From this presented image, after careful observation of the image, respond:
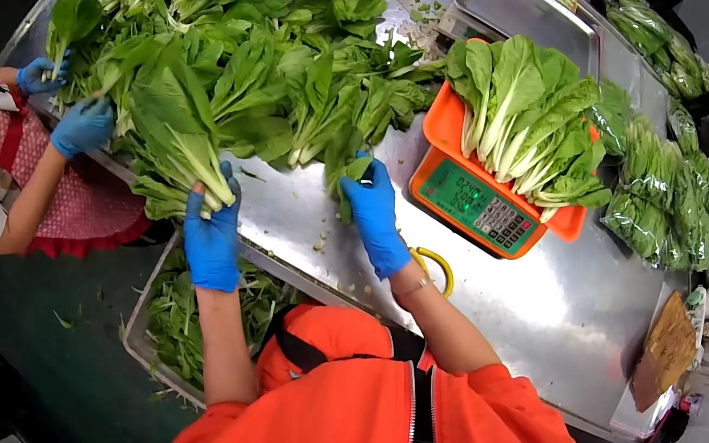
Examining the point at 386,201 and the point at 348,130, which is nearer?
the point at 386,201

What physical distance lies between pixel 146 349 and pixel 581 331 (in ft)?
4.46

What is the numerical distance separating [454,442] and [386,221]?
0.903ft

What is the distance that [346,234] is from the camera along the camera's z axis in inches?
20.81

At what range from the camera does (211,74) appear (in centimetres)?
45.5

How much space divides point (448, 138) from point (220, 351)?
408 millimetres

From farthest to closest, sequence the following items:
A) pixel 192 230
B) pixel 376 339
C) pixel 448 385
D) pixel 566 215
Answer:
pixel 566 215
pixel 376 339
pixel 192 230
pixel 448 385

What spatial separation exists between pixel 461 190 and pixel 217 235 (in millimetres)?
353

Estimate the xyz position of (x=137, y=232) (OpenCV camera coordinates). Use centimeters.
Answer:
(-68.7, 2.2, 89.4)

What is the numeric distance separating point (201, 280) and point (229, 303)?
4.6cm

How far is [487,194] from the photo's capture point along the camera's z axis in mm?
481

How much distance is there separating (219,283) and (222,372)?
0.373 ft

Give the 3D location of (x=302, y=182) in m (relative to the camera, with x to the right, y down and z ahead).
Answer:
(-0.082, -0.062, 0.522)

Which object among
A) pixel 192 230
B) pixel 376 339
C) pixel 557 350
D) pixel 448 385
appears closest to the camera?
pixel 448 385

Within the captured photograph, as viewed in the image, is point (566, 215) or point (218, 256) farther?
point (566, 215)

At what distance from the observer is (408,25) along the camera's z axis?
0.59 metres

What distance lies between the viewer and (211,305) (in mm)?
368

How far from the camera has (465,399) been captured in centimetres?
22.5

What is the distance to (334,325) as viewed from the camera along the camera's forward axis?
15.91 inches

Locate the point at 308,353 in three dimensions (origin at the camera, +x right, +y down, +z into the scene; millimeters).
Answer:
(-56, 163, 387)

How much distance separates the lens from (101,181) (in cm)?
64.0

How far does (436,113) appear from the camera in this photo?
0.44 metres

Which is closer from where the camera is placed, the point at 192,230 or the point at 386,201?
the point at 192,230
